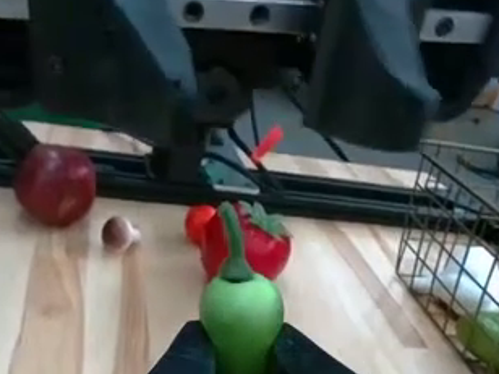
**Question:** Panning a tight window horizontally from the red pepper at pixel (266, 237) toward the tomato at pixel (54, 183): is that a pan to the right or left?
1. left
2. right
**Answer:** 1

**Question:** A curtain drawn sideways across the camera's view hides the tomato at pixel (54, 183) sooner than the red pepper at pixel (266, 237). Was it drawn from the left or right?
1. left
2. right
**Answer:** 1

